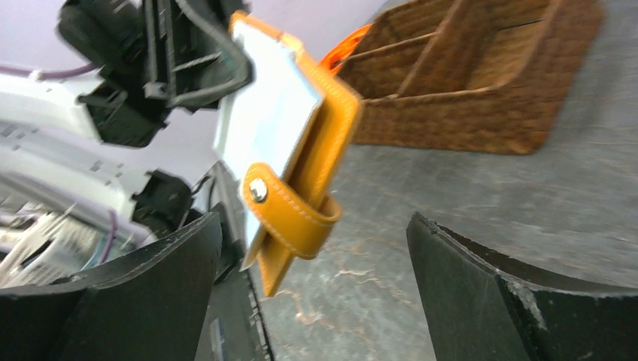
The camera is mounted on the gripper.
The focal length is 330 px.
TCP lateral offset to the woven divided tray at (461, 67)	Right 17 centimeters.
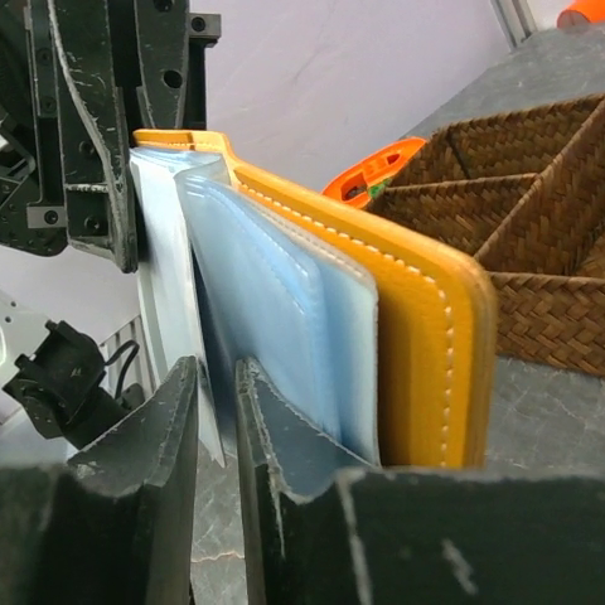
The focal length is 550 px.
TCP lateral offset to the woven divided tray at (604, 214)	Right 28 centimeters.
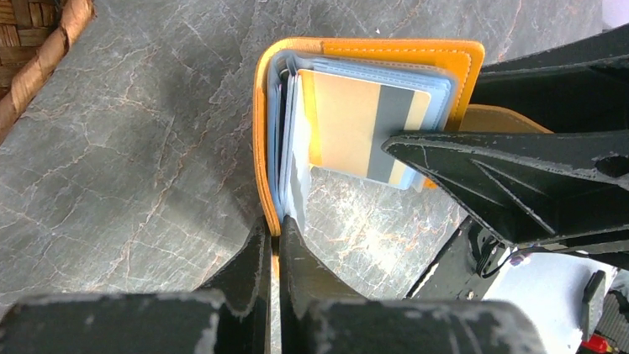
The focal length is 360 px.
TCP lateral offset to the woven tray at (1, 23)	Left 10 centimeters.
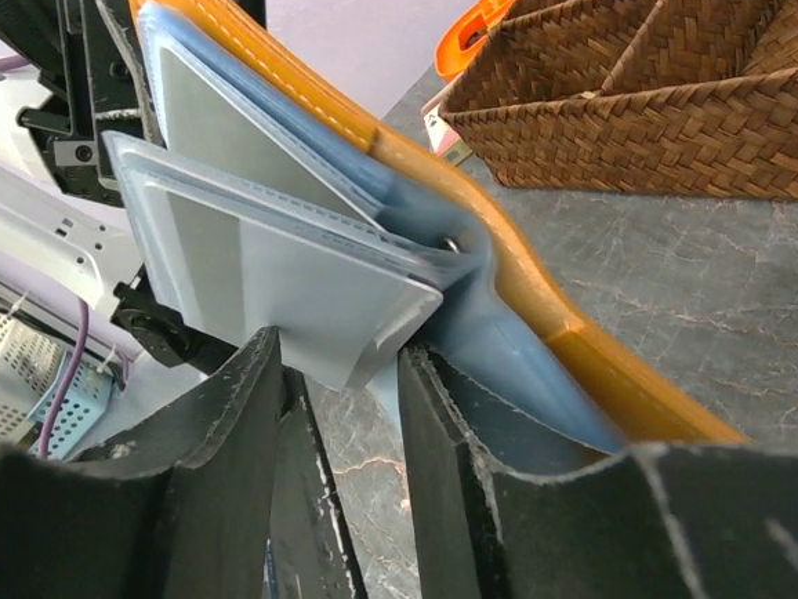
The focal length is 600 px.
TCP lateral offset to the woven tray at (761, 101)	Right 17 centimeters.
